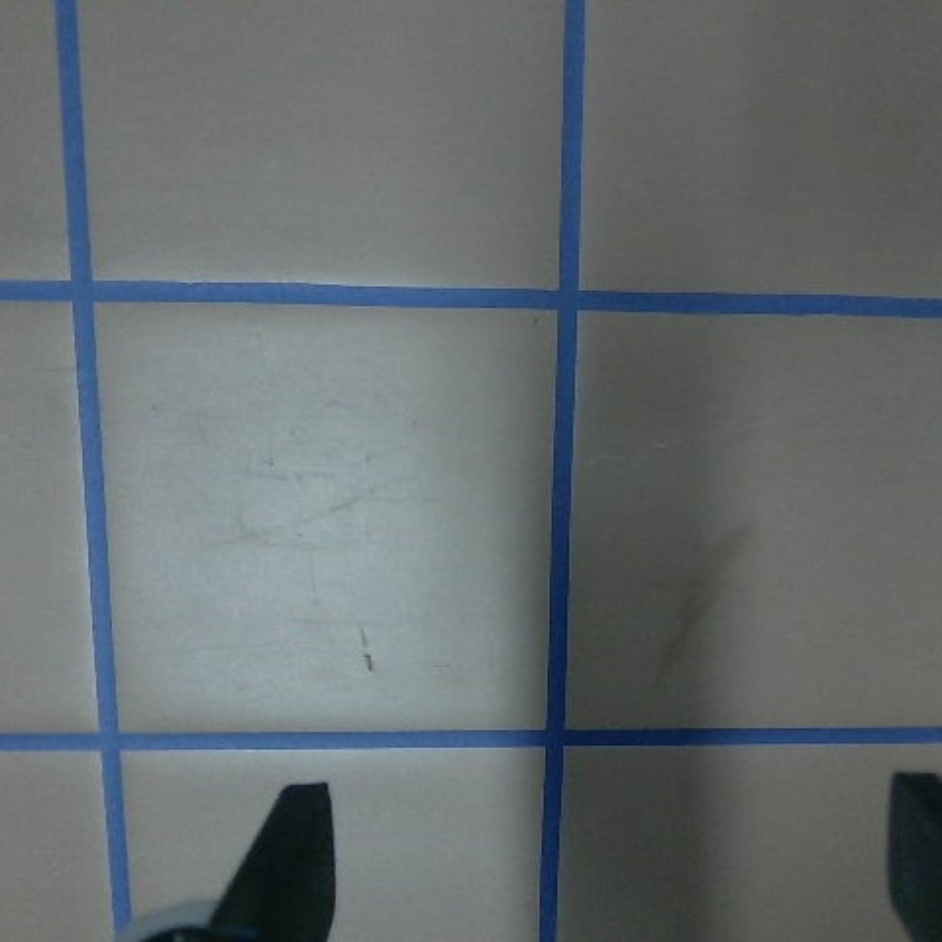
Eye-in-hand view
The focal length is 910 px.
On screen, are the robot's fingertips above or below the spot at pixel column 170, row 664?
below

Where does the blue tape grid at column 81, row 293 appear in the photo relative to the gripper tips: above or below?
above

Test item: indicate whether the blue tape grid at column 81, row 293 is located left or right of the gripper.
left

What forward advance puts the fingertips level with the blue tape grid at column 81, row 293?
30.5 cm

